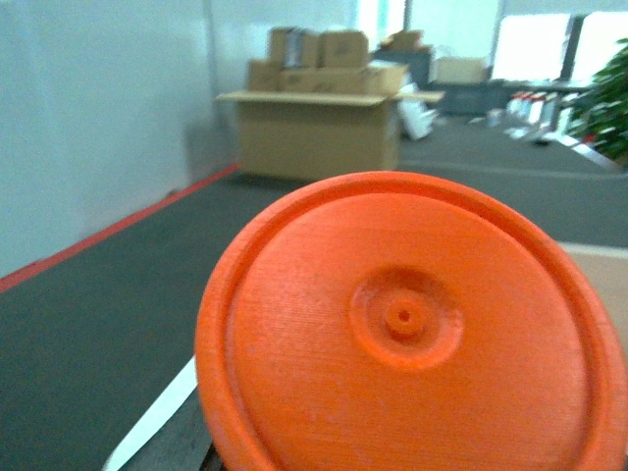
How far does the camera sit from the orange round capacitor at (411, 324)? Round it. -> The depth is 7cm.
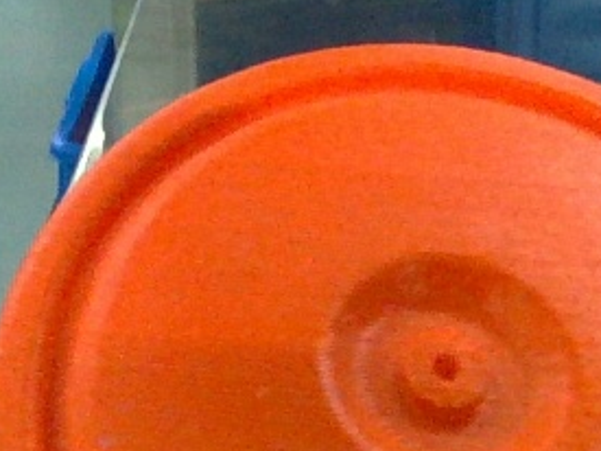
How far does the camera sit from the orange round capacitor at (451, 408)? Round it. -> The depth is 7cm.
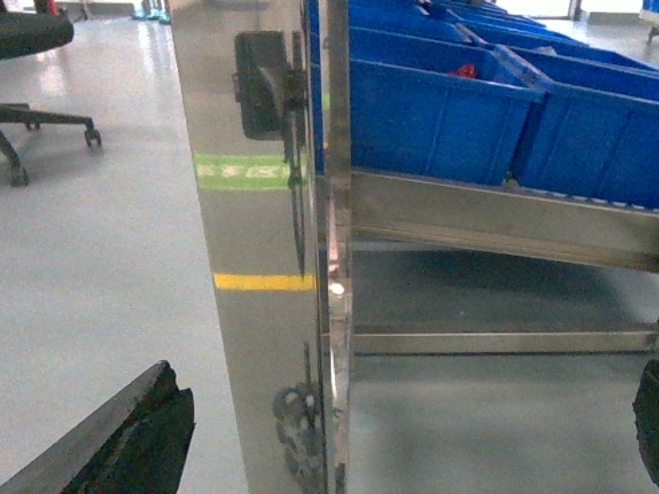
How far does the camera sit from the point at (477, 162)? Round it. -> The depth is 85cm.
